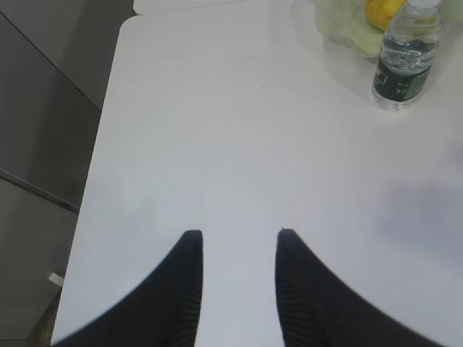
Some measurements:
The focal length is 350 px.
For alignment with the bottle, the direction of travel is right.
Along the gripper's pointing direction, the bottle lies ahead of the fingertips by 0.298 m.
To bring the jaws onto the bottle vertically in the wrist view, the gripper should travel 0.064 m up.
